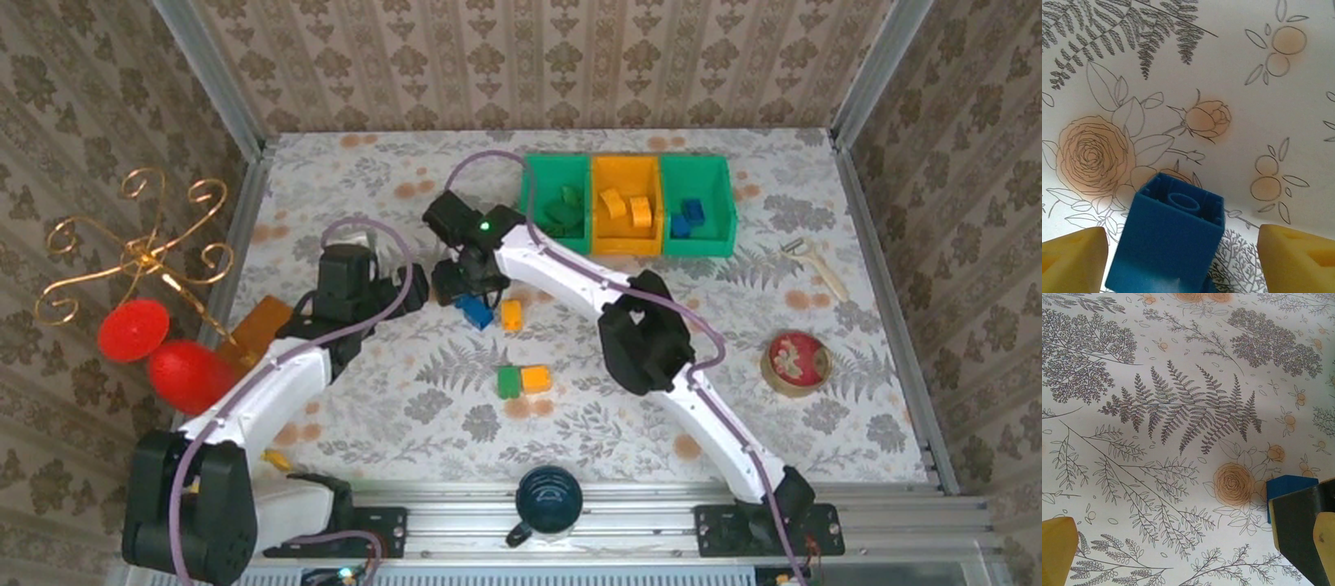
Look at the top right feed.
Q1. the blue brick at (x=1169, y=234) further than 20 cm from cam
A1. No.

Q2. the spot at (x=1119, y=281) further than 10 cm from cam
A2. No.

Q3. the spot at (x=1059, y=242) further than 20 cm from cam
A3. No.

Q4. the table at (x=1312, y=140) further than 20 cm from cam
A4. No.

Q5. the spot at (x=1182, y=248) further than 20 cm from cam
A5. No.

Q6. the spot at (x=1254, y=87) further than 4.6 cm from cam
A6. Yes.

